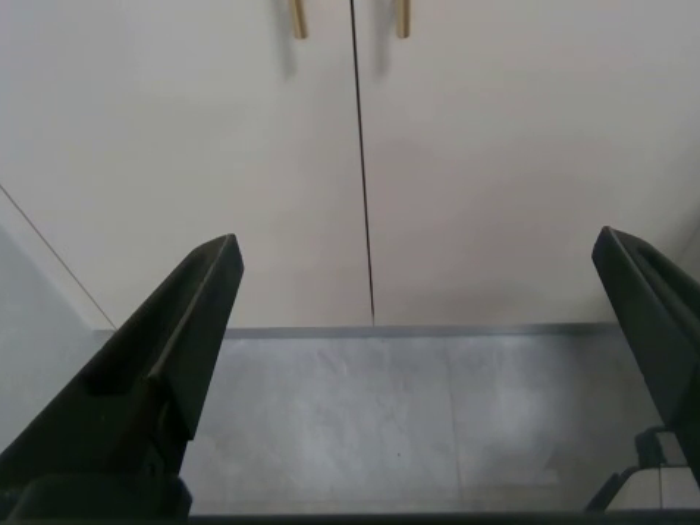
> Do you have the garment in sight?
No
